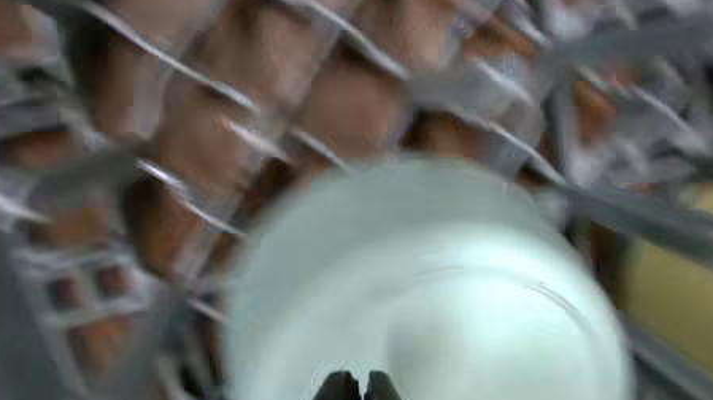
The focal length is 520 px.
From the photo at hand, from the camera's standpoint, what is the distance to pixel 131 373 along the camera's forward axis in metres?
0.138

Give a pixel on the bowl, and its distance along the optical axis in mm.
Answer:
[442,294], 116 mm

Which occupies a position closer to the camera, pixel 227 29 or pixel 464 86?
pixel 464 86

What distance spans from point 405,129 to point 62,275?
0.141m

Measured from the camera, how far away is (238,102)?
193 mm

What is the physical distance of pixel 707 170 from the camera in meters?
0.194

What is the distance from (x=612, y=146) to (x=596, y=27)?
4.6 cm

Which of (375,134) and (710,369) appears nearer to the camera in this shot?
(710,369)

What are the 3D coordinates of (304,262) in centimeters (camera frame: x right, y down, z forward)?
(-1.3, 1.6, 12.8)

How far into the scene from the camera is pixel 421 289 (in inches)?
4.57

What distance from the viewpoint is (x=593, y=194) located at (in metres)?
0.180

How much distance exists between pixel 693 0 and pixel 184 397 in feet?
0.795

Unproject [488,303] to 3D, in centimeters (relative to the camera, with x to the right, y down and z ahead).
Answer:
(3.0, 2.4, 11.7)

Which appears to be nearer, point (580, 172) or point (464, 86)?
point (464, 86)

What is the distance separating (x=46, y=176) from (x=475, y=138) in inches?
5.61

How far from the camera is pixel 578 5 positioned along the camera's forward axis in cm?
19.2

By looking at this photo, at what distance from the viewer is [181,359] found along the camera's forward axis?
0.633 ft

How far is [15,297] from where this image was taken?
0.174 meters
